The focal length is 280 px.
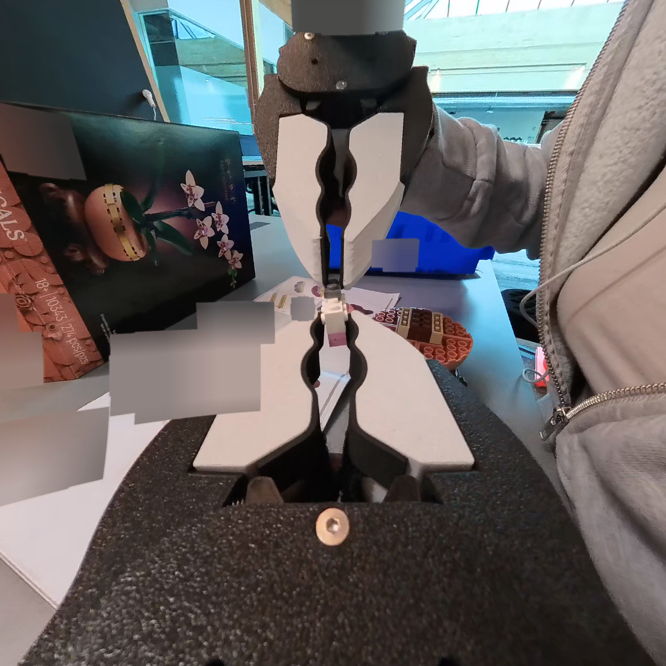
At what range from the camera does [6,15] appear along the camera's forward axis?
0.251 metres

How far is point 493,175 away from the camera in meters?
0.216

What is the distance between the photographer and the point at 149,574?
4.5 cm

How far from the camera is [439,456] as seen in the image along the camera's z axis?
0.213 feet

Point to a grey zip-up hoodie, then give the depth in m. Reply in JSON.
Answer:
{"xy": [581, 201], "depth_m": 0.165}

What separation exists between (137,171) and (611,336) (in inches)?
14.04

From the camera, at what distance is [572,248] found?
0.580ft

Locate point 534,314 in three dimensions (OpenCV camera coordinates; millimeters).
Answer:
(281, -25, 390)

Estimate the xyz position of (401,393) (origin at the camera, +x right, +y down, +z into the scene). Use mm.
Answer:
(20, 18, 82)

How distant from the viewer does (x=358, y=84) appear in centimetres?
14.2

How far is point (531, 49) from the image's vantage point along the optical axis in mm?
4469

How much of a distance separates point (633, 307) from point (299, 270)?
0.416 metres

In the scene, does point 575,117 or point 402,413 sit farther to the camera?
point 575,117

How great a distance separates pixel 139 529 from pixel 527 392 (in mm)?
282

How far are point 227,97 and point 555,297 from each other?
600.7 centimetres

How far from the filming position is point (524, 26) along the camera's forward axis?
14.323ft

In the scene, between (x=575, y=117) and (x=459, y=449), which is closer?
(x=459, y=449)

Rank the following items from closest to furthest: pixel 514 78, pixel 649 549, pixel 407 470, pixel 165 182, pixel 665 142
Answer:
1. pixel 407 470
2. pixel 649 549
3. pixel 665 142
4. pixel 165 182
5. pixel 514 78
